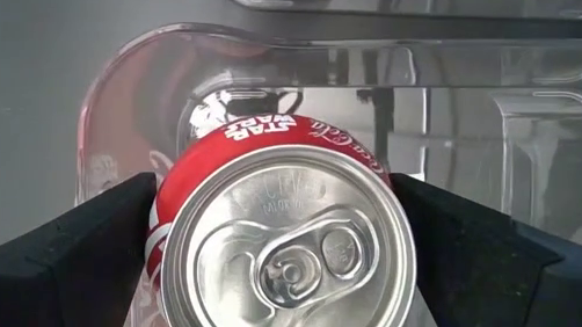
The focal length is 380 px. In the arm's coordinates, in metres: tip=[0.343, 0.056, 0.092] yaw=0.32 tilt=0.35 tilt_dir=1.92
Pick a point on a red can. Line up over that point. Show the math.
Red can: pixel (284, 224)
Going straight down, the gripper lands at: (280, 188)
Gap right in the picture ≈ -0.002 m
Gap up in the picture ≈ -0.003 m
Picture right, in the arm's axes = (cos(yaw), sin(yaw)) = (cos(0.32), sin(0.32)) = (0.949, 0.315)
Picture up, in the arm's axes = (-sin(yaw), cos(yaw)) = (-0.315, 0.949)
Move = gap right · picture right + gap up · picture up = -0.002 · (0.949, 0.315) + (-0.003) · (-0.315, 0.949) = (-0.001, -0.003) m
Target = tip + move = (0.343, 0.056) + (-0.001, -0.003) = (0.342, 0.053) m
Distance to move = √((-0.001)² + (-0.003)²) = 0.003 m
Lined up to begin with (within 0.02 m)? 0.003 < 0.02, so yes
